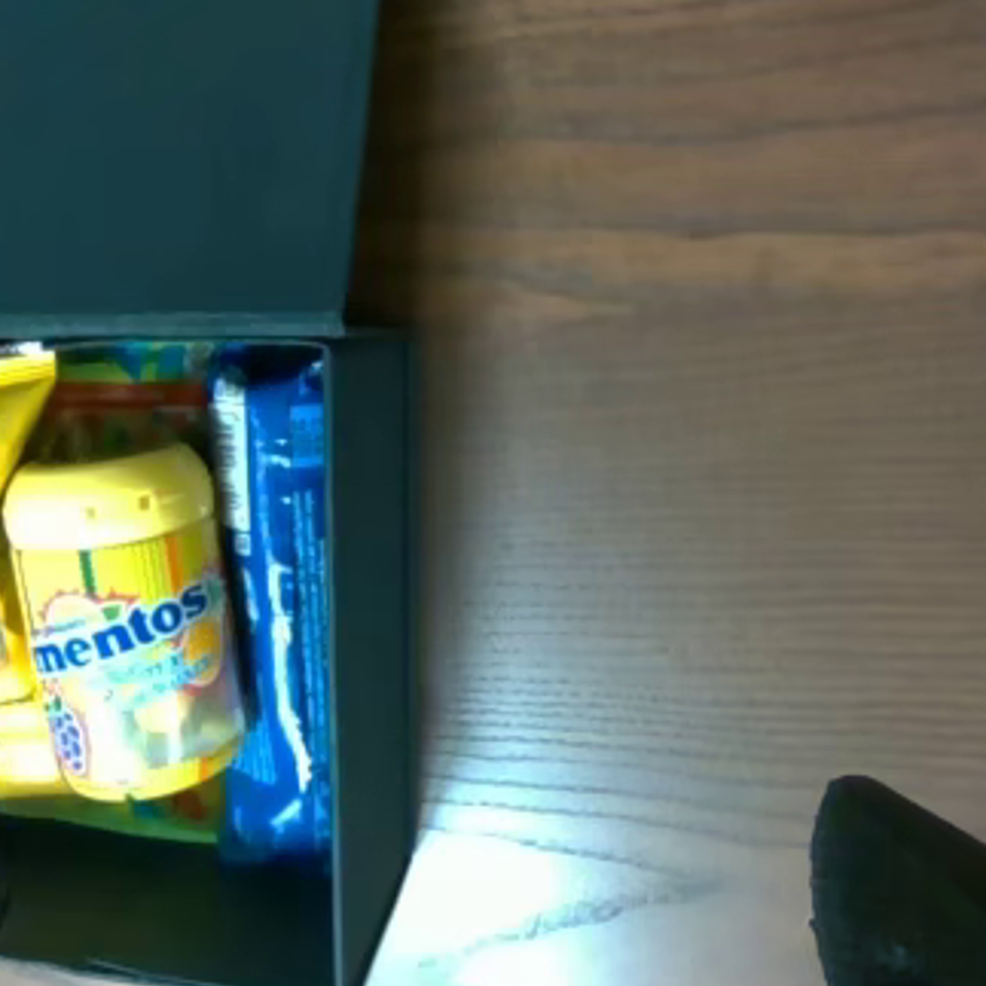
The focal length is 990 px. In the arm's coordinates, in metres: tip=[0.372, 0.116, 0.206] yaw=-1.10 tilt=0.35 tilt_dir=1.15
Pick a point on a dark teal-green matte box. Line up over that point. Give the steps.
Dark teal-green matte box: pixel (35, 148)
Spot straight below the gripper: (550, 499)
Error right in the picture: about -0.132 m
Error up in the picture: about 0.098 m
Picture right, in the arm's axes = (cos(yaw), sin(yaw)) = (cos(-1.10), sin(-1.10)) = (0.454, -0.891)
Picture up, in the arm's axes = (-sin(yaw), cos(yaw)) = (0.891, 0.454)
Move = error right * picture right + error up * picture up = -0.132 * (0.454, -0.891) + 0.098 * (0.891, 0.454) = (0.027, 0.162) m
Target = tip + move = (0.372, 0.116) + (0.027, 0.162) = (0.399, 0.278) m
Distance to move = sqrt(0.027^2 + 0.162^2) = 0.164 m
Already lined up (within 0.02 m)? 0.164 >= 0.02, so no
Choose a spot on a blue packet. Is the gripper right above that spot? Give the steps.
Blue packet: pixel (264, 410)
Spot straight below the gripper: (550, 499)
Error right in the picture: about -0.075 m
Error up in the picture: about 0.029 m
Picture right, in the arm's axes = (cos(yaw), sin(yaw)) = (cos(-1.10), sin(-1.10)) = (0.454, -0.891)
Picture up, in the arm's axes = (-sin(yaw), cos(yaw)) = (0.891, 0.454)
Move = error right * picture right + error up * picture up = -0.075 * (0.454, -0.891) + 0.029 * (0.891, 0.454) = (-0.008, 0.080) m
Target = tip + move = (0.372, 0.116) + (-0.008, 0.080) = (0.364, 0.196) m
Distance to move = sqrt((-0.008)^2 + 0.080^2) = 0.080 m
Lined up (within 0.02 m)? 0.080 >= 0.02, so no
